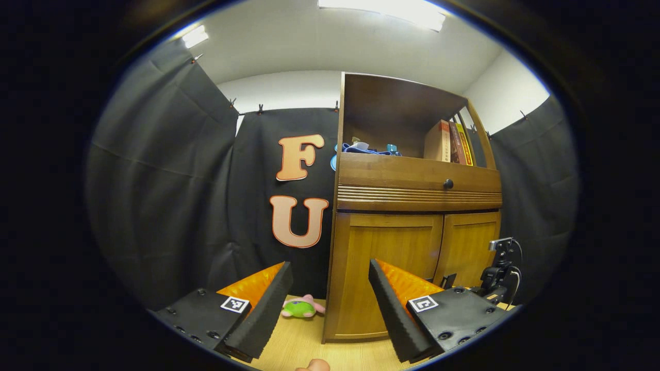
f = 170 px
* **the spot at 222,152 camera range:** 82.9 cm
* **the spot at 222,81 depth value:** 189.3 cm
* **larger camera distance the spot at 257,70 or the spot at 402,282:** The spot at 257,70
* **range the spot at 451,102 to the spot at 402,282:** 88.7 cm
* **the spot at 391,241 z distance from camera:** 33.4 cm
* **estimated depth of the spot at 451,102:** 53.5 cm
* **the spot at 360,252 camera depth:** 33.0 cm
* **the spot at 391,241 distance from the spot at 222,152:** 100.3 cm
